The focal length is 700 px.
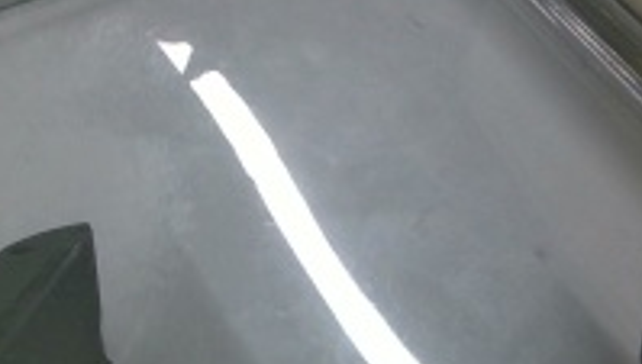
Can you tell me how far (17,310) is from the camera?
6.9 cm

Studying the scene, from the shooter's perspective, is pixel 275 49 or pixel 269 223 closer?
pixel 269 223

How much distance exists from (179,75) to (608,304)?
8.6cm

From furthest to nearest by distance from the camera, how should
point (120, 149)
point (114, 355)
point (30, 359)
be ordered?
point (120, 149) → point (114, 355) → point (30, 359)

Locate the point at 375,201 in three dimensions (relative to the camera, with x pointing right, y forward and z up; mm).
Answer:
(9, 120, -3)

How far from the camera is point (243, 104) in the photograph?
130mm

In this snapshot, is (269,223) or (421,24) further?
(421,24)

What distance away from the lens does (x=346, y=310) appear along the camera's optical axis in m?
0.110

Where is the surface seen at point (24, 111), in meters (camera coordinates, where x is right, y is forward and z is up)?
(-0.054, 0.128, 0.013)

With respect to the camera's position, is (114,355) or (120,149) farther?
(120,149)

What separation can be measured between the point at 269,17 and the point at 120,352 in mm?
72

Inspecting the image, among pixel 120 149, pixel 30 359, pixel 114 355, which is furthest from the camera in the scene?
pixel 120 149

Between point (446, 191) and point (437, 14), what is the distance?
42mm

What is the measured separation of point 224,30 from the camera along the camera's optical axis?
0.459 feet

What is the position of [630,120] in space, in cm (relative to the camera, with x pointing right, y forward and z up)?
(5.7, 13.2, 1.1)

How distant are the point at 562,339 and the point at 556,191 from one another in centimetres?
2.7

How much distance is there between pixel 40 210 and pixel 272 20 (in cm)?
5.8

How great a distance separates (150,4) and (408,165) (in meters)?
0.062

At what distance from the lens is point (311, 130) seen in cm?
12.8

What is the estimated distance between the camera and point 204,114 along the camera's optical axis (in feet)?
0.423

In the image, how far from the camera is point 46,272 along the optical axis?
0.077 meters

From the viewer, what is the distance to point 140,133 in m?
0.126

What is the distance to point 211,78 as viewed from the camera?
13.3 centimetres
